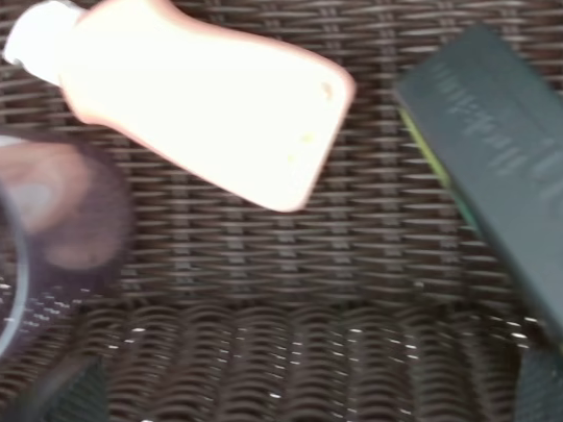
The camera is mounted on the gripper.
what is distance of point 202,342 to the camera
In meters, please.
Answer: About 0.225 m.
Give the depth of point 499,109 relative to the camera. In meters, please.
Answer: I'd estimate 0.162 m.
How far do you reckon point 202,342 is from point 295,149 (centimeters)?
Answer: That's roughly 7.7 cm.
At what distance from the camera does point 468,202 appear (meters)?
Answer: About 0.159 m from the camera.
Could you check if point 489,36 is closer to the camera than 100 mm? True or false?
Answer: false
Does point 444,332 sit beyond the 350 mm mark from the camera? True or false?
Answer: false
